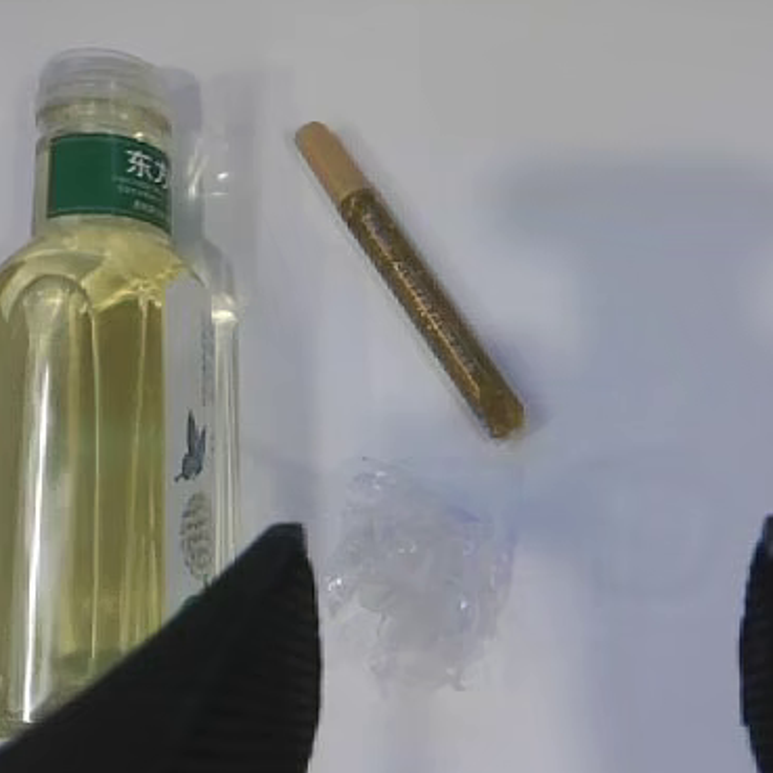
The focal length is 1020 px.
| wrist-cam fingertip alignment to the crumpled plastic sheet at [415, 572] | 3.1 cm to the left and 12.7 cm down |
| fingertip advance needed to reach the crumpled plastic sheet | 16.2 cm |
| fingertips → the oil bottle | 20.6 cm |
